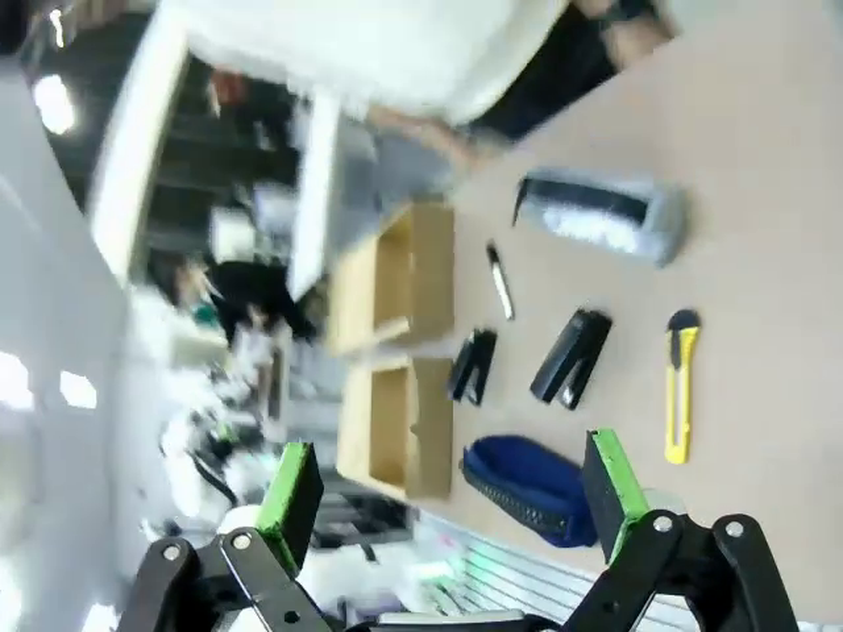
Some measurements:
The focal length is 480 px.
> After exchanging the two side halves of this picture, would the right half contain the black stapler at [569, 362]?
no
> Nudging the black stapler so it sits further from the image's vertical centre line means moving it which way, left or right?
right
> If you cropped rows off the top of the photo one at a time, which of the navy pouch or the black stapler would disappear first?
the black stapler
